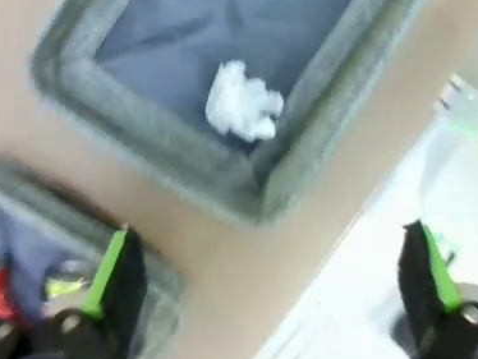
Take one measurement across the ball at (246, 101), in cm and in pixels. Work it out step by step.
Actual span: about 6.5 cm
Endpoints: (209, 91), (281, 112)
Apparent span = sqrt((281 - 209)^2 + (112 - 91)^2) = 75 px
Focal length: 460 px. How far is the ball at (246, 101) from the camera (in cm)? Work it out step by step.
Distance = focal length * actual span / apparent span = 460 * 6.5 / 75 = 39.9 cm
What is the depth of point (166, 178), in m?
0.315
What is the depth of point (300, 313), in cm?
59.6
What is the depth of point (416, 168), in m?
0.587
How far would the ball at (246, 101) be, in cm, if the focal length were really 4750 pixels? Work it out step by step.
Distance = focal length * actual span / apparent span = 4750 * 6.5 / 75 = 411.7 cm
